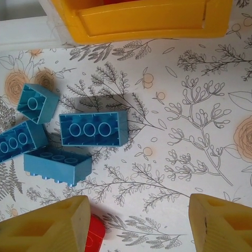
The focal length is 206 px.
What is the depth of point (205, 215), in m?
0.073
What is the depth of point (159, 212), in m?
0.205
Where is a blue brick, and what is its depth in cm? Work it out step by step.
Position in the image: (93, 129)
Opposite edges: (60, 132), (127, 128)
Size in the image = √((127 - 60)² + (132 - 128)²) = 67 px
Physical size ≈ 6.7 cm
Distance = focal length · physical size / size in the image = 206 · 6.7 / 67 = 20.6 cm
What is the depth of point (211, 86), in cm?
17.3
